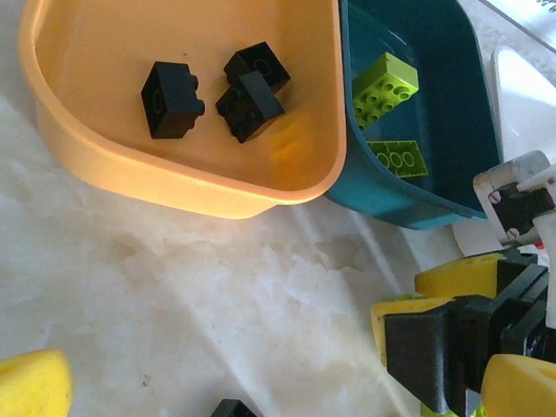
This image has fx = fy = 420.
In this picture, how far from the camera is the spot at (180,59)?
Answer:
~27.5 centimetres
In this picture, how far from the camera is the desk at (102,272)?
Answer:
~20.5 centimetres
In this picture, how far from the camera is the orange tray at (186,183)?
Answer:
~18.6 centimetres
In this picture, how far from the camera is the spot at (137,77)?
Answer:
~25.3 centimetres
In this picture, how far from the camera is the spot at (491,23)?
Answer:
~61.4 centimetres
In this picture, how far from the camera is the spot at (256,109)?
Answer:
~25.5 centimetres
